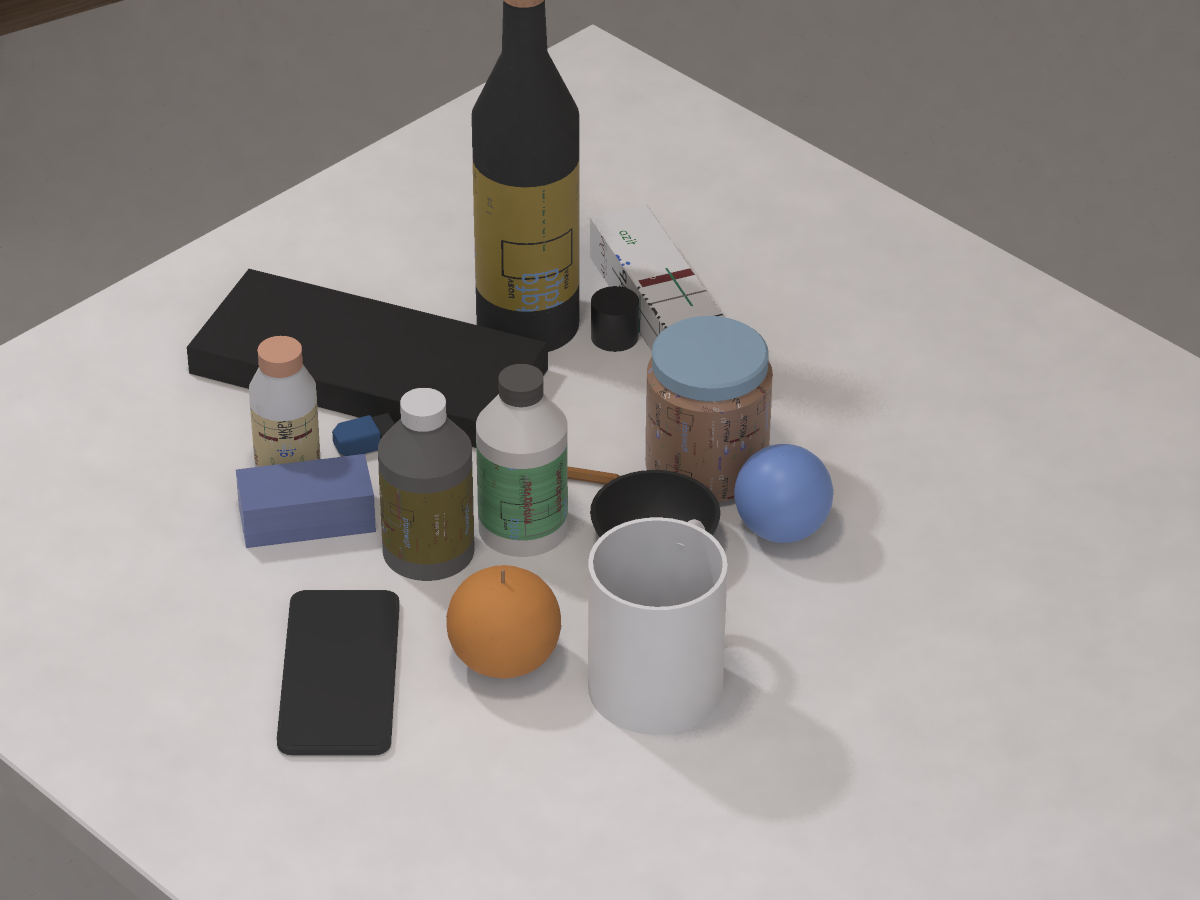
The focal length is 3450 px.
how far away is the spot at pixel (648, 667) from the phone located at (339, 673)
approximately 0.21 metres
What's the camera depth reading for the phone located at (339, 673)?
approximately 2.25 metres
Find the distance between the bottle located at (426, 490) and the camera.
approximately 2.28 metres
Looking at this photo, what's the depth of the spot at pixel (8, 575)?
approximately 2.33 metres
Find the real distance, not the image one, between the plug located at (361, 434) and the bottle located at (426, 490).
approximately 0.16 metres
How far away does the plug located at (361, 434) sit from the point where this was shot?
approximately 2.42 metres
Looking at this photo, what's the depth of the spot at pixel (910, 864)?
approximately 2.13 metres
